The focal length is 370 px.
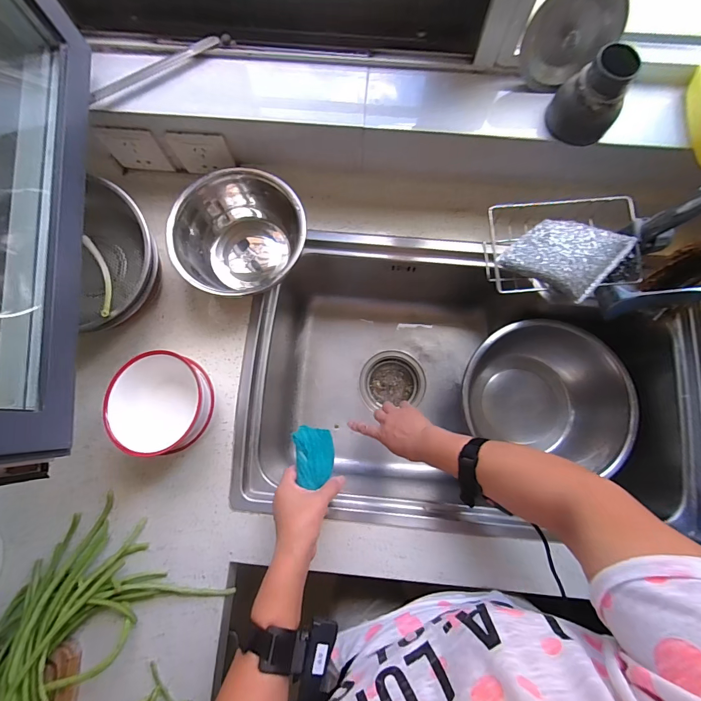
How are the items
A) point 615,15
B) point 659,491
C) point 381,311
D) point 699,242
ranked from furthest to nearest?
point 381,311 > point 659,491 > point 699,242 > point 615,15

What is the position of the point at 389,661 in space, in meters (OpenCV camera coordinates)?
(0.035, 0.281, 0.331)

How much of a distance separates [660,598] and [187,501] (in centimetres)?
54.0

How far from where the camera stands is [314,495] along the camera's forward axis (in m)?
0.454

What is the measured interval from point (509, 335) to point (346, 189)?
38.5 centimetres

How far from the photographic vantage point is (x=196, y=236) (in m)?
0.544

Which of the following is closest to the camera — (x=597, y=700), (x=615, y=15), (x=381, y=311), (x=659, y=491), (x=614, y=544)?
(x=597, y=700)

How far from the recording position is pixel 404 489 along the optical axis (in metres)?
0.784

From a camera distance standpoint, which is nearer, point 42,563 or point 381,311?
point 42,563

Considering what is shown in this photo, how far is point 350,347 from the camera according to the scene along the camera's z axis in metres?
0.790

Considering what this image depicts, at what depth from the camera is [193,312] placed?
606mm

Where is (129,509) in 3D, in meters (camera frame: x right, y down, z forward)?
(-0.325, 0.233, 0.538)

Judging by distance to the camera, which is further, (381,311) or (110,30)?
(381,311)

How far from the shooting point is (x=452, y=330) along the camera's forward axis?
31.26 inches

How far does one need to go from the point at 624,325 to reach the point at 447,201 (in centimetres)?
38.6

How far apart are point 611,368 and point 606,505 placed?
412mm

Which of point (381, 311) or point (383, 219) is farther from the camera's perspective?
point (381, 311)

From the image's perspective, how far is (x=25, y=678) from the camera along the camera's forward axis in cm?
43.6

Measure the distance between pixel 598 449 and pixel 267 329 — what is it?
608 mm

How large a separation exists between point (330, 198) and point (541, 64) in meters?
0.329

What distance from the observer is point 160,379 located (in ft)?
1.723

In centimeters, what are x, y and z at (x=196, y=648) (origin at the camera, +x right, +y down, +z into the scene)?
(-20.9, 40.5, 49.6)

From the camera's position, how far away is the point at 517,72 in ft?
1.567
